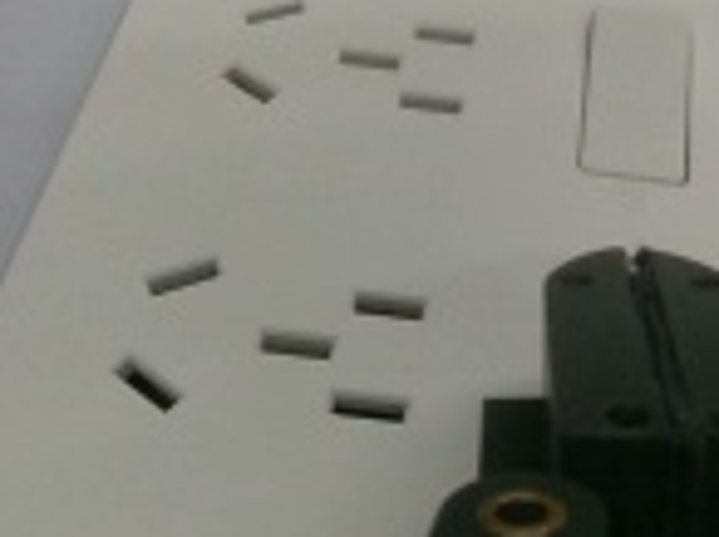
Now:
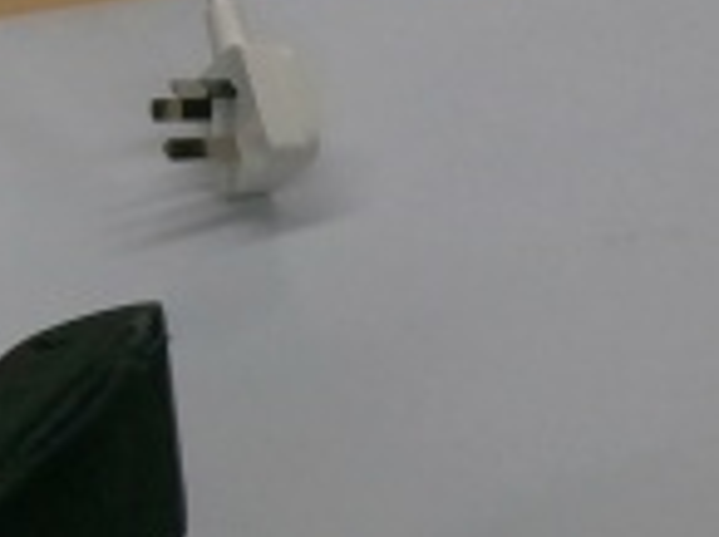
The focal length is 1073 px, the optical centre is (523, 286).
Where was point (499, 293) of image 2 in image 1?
out of view
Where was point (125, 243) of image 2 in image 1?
out of view
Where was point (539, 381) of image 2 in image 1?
out of view
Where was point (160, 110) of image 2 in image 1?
out of view
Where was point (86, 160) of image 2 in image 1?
out of view
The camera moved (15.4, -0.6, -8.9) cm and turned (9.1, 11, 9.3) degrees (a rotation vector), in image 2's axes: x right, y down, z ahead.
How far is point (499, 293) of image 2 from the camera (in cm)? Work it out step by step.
In image 1: out of view, so can't triangulate
Depth by eye ≈ 30.0 cm
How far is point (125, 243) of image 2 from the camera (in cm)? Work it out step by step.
In image 1: out of view, so can't triangulate
Depth by eye ≈ 29.6 cm
